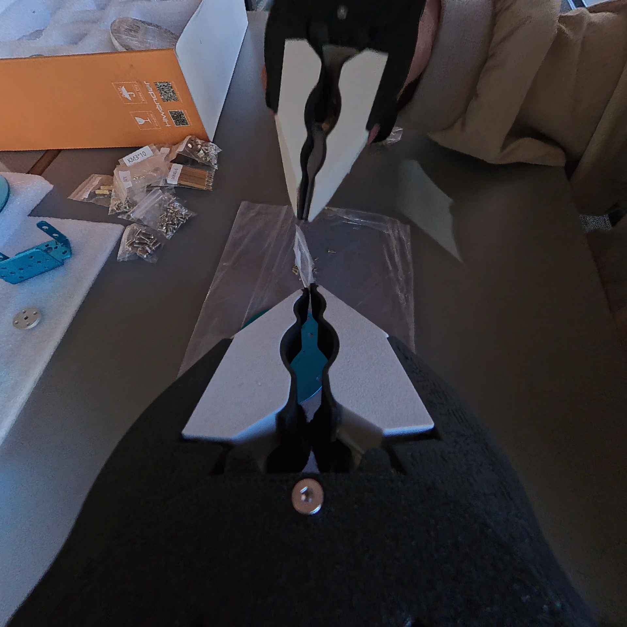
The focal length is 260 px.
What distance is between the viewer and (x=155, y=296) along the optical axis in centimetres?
23.2

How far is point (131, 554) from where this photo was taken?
4.3 cm

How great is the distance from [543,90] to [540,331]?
0.215m

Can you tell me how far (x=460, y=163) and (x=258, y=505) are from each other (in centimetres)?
35.7

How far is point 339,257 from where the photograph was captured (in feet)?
0.796

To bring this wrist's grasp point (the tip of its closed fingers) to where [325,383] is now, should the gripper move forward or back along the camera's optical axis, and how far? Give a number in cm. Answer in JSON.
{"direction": "back", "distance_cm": 7.4}

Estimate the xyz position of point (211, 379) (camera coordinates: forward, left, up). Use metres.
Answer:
(0.079, 0.031, -0.020)

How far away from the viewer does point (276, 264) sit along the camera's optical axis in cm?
24.2

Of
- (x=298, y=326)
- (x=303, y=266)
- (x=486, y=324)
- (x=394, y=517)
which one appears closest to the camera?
(x=394, y=517)

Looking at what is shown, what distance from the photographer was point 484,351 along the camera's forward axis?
201mm

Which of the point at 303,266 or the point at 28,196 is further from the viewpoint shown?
the point at 28,196

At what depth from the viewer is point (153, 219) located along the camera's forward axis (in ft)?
0.850

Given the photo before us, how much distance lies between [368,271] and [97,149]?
1.208 feet

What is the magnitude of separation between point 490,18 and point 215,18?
31.2cm

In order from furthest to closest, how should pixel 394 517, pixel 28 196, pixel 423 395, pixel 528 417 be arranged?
pixel 28 196, pixel 528 417, pixel 423 395, pixel 394 517

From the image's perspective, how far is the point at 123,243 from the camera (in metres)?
0.252

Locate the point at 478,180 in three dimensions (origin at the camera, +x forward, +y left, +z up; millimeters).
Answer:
(277, -174, 140)

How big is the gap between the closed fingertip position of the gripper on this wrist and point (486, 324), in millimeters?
152

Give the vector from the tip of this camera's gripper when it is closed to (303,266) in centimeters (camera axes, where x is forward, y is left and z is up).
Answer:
(0.0, 0.6, 1.3)

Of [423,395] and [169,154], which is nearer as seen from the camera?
[423,395]

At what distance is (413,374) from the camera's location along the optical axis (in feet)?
0.267

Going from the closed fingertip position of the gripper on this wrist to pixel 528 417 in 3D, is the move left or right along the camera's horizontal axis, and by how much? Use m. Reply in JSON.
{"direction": "right", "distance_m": 0.148}

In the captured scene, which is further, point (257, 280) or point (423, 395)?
point (257, 280)

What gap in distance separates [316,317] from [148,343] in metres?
0.162

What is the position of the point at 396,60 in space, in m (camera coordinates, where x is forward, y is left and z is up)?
(0.154, -0.049, 0.149)

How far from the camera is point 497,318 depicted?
212mm

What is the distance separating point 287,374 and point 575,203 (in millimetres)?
371
